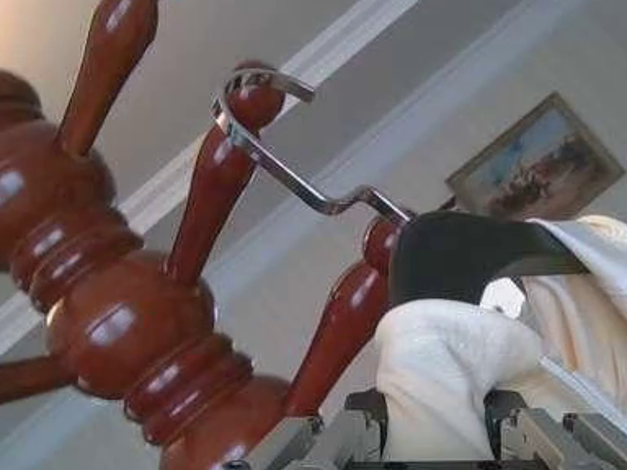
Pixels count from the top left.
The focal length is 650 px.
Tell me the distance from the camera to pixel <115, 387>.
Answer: 0.32m
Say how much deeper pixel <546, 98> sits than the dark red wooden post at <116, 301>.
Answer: 3.18m
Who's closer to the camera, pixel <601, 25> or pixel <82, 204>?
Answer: pixel <82, 204>
